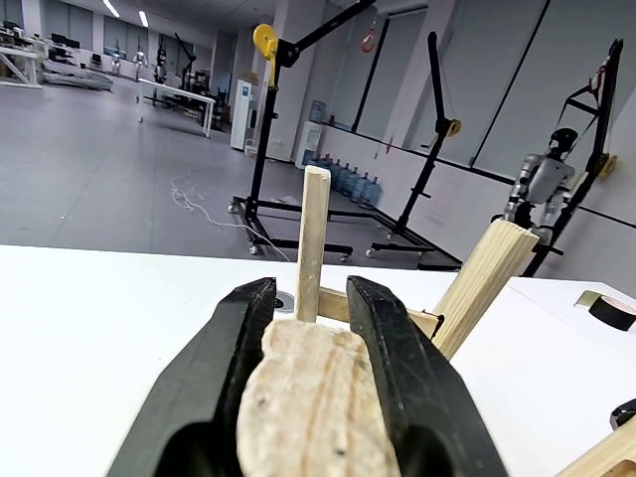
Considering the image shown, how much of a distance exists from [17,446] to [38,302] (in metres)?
0.177

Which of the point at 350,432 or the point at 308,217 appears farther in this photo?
the point at 308,217

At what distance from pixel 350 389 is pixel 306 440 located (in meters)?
0.013

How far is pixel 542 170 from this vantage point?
174.2 centimetres

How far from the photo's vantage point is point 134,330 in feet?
1.126

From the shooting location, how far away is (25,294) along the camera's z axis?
34.2 cm

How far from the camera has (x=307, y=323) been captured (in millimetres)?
76

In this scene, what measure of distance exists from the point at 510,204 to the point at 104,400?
2.185 meters

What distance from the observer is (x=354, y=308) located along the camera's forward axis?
0.294 feet

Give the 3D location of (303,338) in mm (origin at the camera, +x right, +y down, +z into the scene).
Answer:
(-3, 19, 72)

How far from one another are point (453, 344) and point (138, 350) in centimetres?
31.1

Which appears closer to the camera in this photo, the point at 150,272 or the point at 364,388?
the point at 364,388

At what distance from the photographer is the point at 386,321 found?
0.232 ft

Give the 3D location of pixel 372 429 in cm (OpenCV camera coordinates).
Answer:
(1.0, 3.2, 5.6)

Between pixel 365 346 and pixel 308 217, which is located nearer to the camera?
pixel 365 346

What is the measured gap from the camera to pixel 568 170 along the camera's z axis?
177.7 cm

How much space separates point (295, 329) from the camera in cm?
7.4
